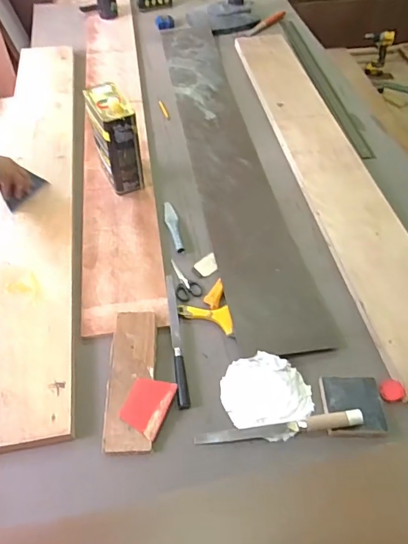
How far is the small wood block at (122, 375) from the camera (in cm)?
89.7
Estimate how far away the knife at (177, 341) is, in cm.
96.4
